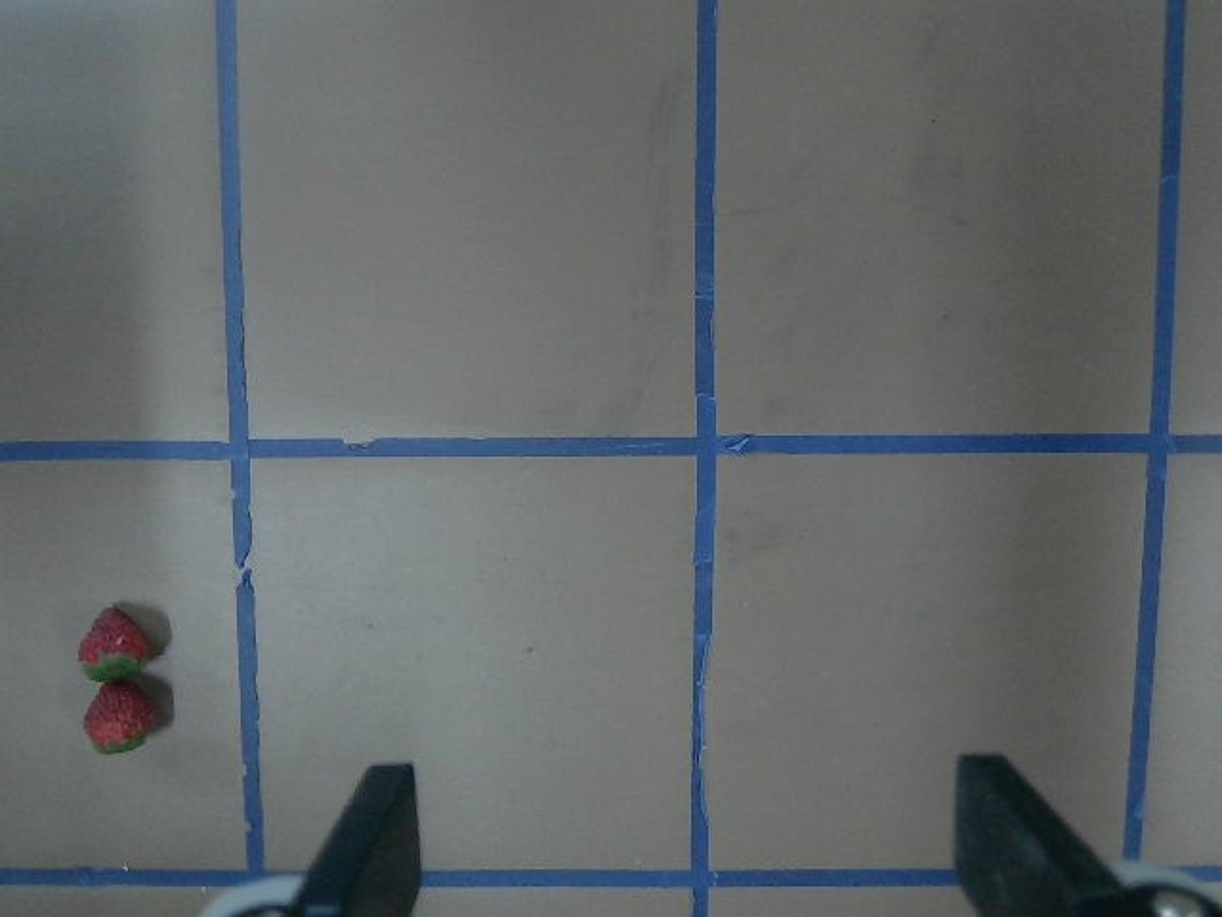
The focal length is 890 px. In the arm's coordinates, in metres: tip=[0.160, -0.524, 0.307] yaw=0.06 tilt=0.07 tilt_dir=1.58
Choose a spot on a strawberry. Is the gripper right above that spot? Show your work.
Strawberry: pixel (111, 650)
Going straight down, the gripper lands at: (641, 554)
Error right in the image ~ -0.271 m
Error up in the image ~ -0.040 m
Image right, in the arm's axes = (cos(yaw), sin(yaw)) = (cos(0.06), sin(0.06)) = (0.998, 0.060)
Image up, in the arm's axes = (-sin(yaw), cos(yaw)) = (-0.060, 0.998)
Move = error right * image right + error up * image up = -0.271 * (0.998, 0.060) + (-0.040) * (-0.060, 0.998) = (-0.268, -0.056) m
Target = tip + move = (0.160, -0.524) + (-0.268, -0.056) = (-0.108, -0.580) m
Distance to move = sqrt((-0.268)**2 + (-0.056)**2) = 0.274 m
Lined up (within 0.02 m)? 0.274 >= 0.02, so no
